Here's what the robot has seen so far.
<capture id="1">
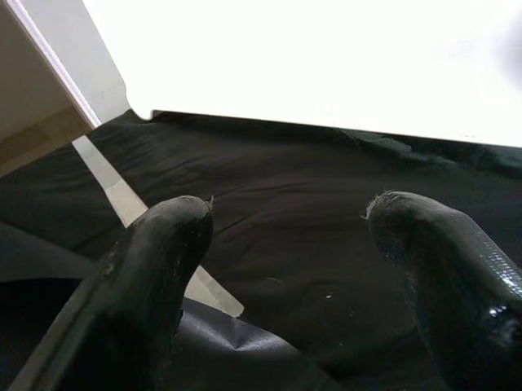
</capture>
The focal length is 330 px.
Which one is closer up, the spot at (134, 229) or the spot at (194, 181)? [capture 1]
the spot at (134, 229)
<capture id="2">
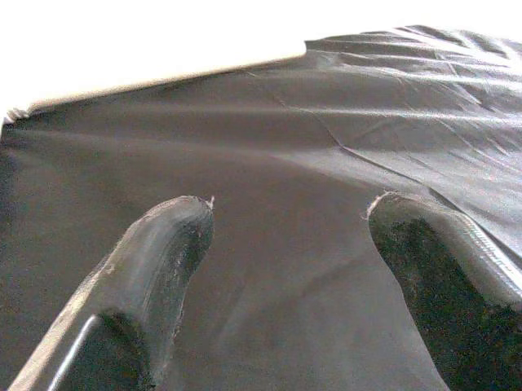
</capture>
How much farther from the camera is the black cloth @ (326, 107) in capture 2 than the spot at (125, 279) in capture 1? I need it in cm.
33.2 centimetres
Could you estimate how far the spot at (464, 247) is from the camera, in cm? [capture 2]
6.5 centimetres
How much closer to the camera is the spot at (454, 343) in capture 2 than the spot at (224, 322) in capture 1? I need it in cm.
14.5 centimetres
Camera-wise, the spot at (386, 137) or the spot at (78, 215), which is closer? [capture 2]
the spot at (78, 215)
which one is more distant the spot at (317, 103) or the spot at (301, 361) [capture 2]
the spot at (317, 103)
